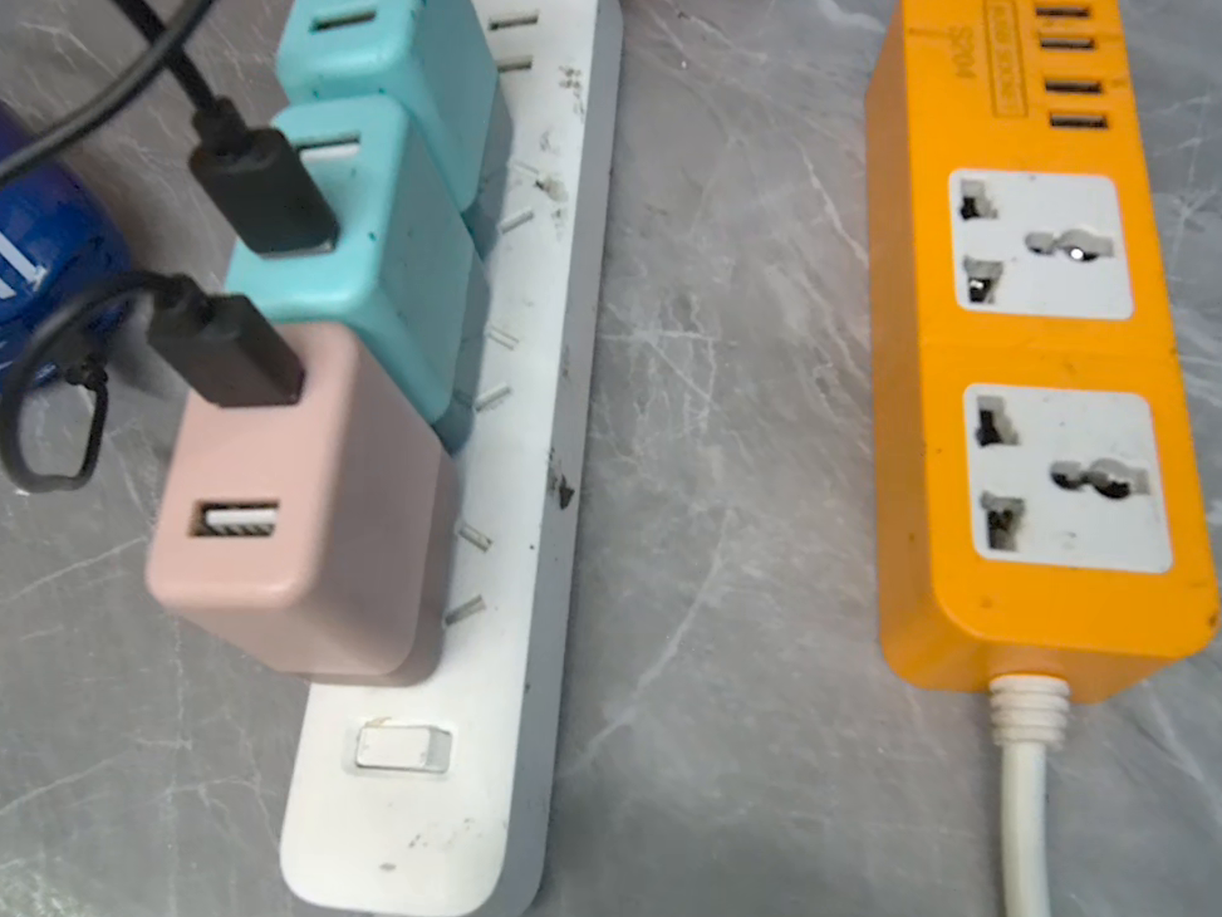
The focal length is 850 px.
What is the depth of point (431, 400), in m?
0.146
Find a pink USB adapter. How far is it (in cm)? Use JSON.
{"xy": [300, 510], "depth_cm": 11.2}
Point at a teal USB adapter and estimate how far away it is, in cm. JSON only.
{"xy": [394, 27], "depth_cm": 14.4}
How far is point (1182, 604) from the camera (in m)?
0.145
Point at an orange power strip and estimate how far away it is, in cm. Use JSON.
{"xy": [1041, 353], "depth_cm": 16.3}
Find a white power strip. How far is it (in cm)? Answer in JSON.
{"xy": [545, 259], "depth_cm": 18.0}
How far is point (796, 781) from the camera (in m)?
0.168
